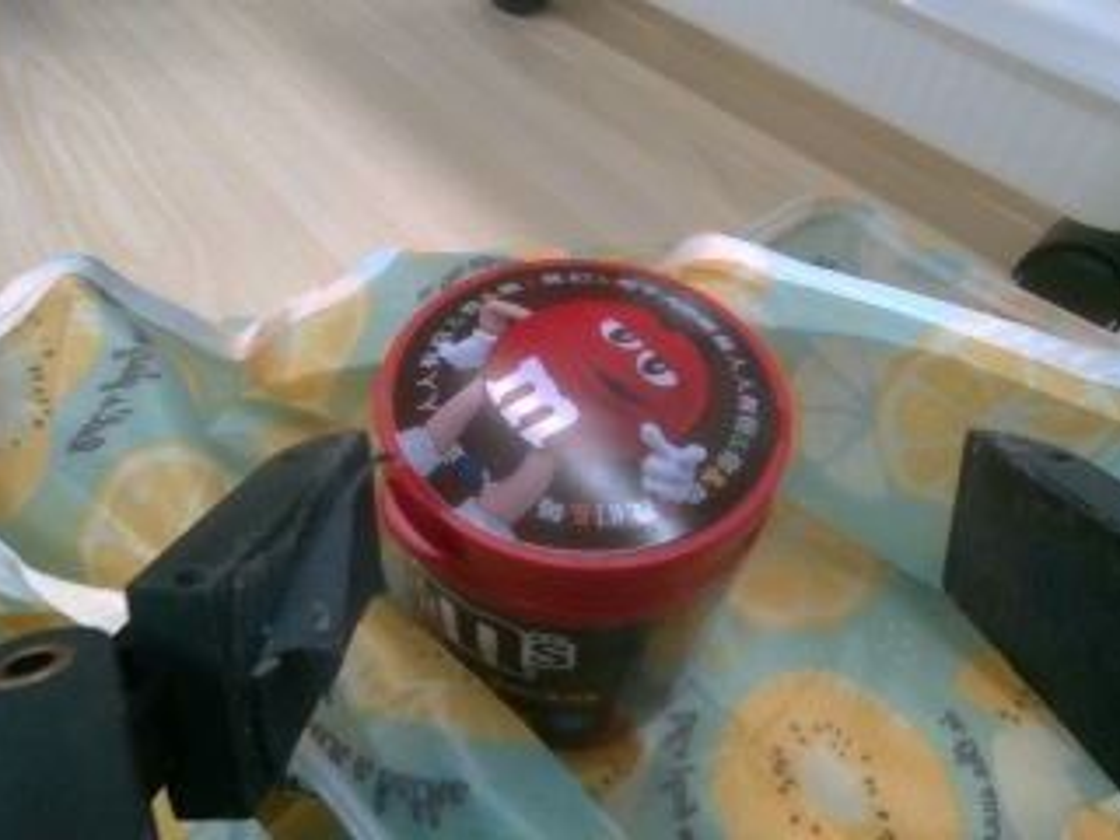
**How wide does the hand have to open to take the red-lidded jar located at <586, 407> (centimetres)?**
It's about 5.9 centimetres across.

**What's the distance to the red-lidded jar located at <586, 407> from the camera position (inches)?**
Looks like 4.5 inches.

